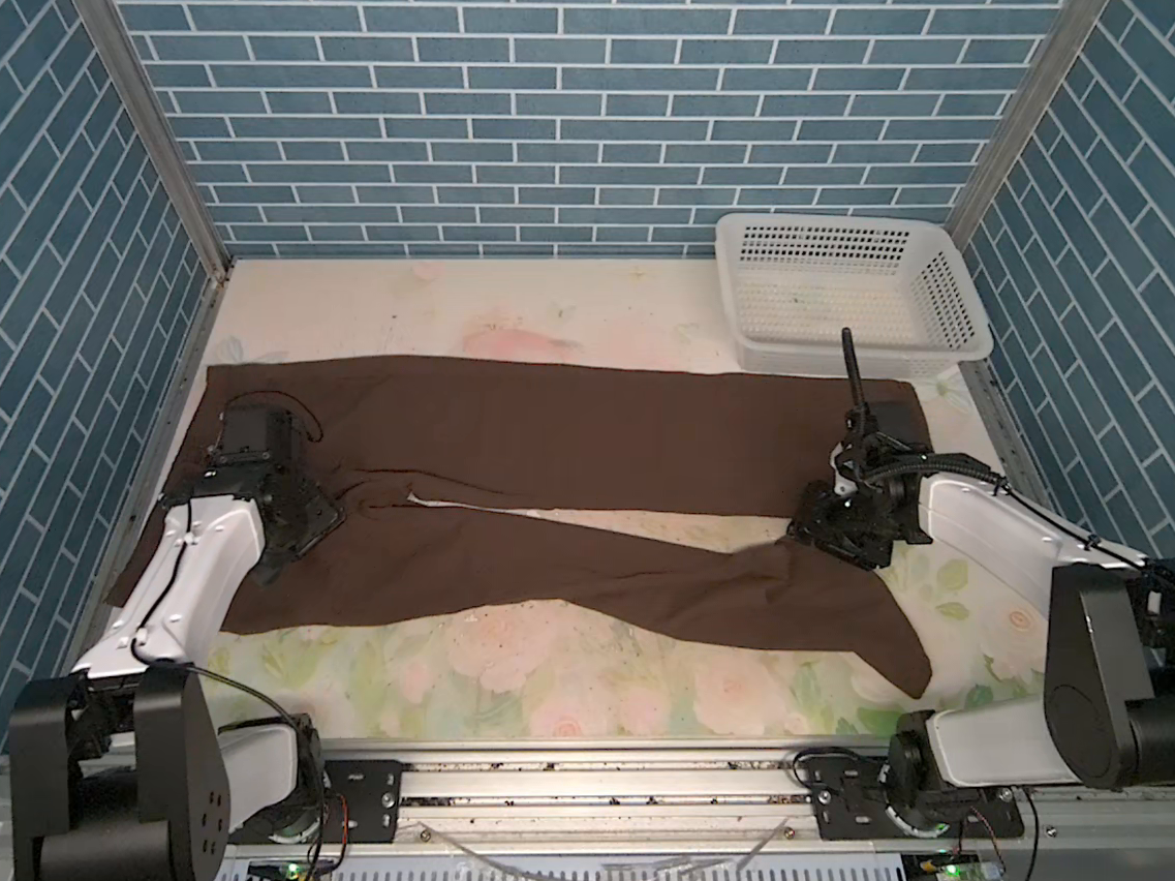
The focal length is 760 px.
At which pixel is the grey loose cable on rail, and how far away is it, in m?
(786, 823), 0.743 m
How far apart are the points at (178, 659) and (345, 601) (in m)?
0.44
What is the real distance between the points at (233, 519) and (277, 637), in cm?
35.7
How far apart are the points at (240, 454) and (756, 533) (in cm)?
61.1
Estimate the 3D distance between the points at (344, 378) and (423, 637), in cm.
38.5
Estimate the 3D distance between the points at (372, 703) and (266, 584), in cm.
18.0
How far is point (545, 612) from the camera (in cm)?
87.8
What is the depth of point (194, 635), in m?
0.48
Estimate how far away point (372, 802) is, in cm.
74.9
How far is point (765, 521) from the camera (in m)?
0.94
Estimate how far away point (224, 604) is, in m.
0.54
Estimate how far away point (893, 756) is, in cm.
69.3
